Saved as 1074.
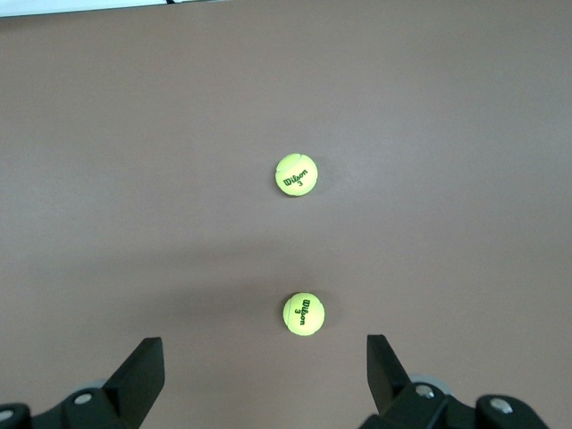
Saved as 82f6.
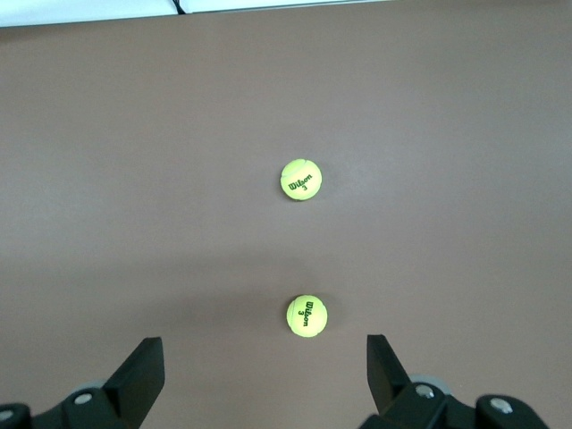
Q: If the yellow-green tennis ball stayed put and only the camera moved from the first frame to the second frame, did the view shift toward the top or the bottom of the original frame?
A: The top
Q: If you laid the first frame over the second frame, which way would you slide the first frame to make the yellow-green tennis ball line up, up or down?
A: Down
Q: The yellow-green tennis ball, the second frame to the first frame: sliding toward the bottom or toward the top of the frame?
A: Toward the top
